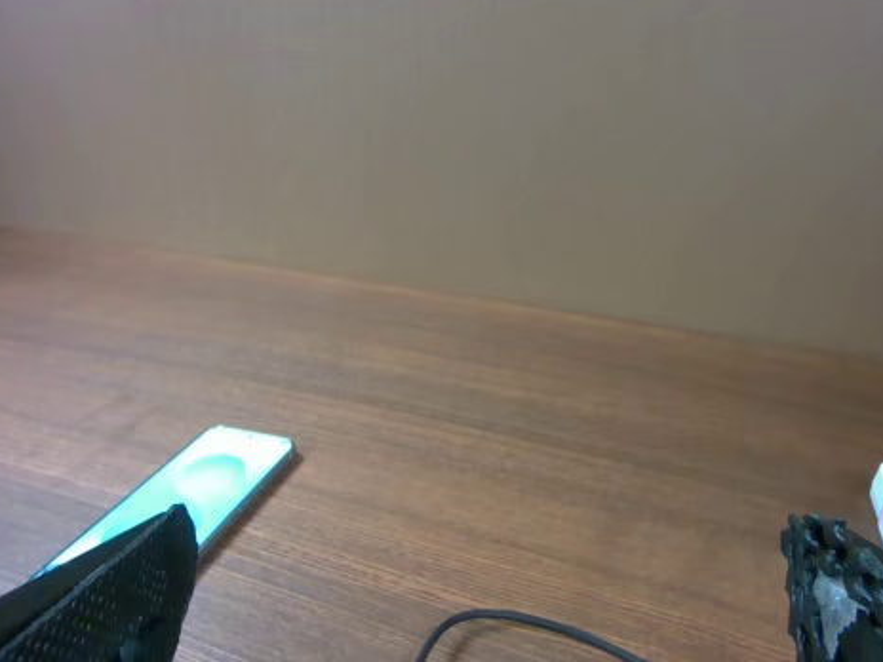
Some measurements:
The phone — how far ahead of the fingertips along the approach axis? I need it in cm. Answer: Approximately 24.7 centimetres.
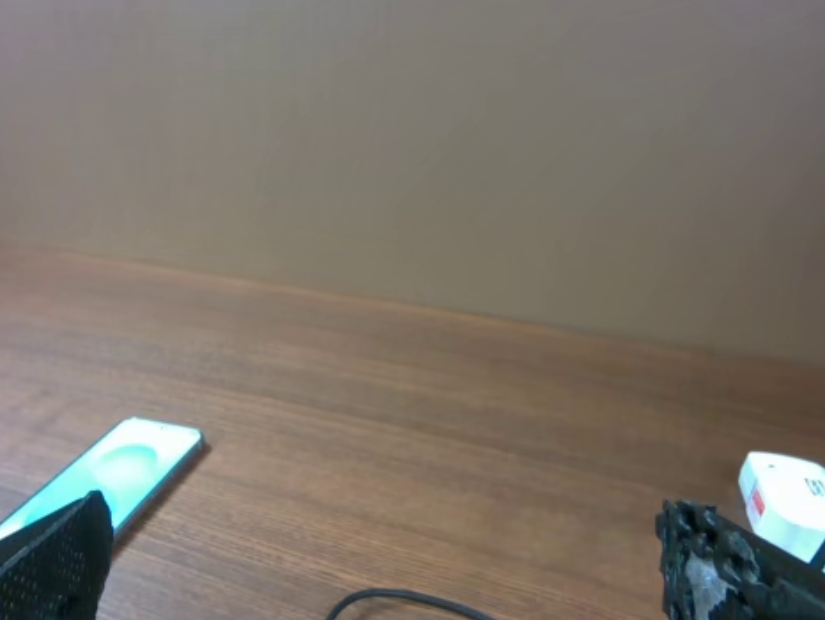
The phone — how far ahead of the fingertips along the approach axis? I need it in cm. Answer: Approximately 23.6 centimetres.
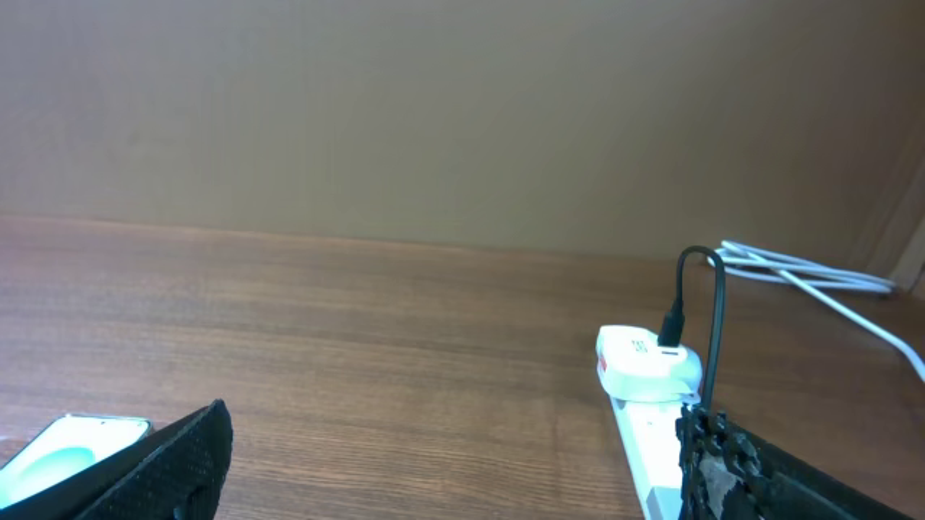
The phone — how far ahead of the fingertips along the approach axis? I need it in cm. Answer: Approximately 15.6 centimetres.
